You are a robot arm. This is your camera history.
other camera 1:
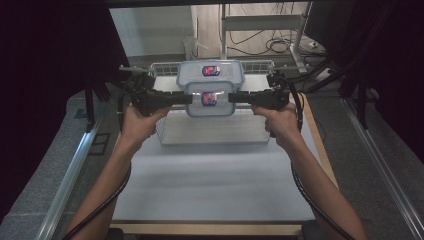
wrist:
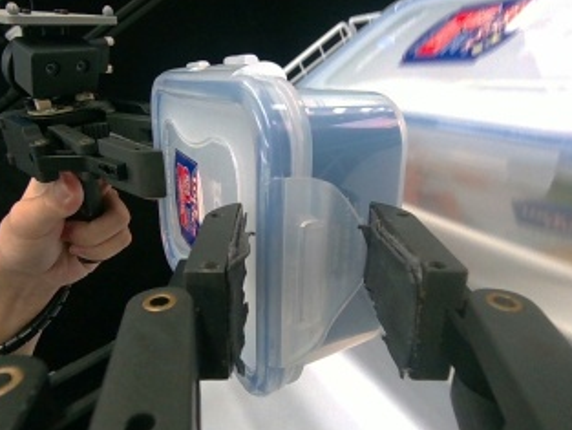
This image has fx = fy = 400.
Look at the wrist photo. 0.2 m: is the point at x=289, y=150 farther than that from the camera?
no

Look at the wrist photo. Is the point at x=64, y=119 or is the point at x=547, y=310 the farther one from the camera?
the point at x=64, y=119

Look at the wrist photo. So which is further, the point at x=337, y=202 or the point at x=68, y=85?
the point at x=68, y=85

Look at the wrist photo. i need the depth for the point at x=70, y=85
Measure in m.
0.234 m

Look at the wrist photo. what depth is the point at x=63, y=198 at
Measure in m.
0.230 m

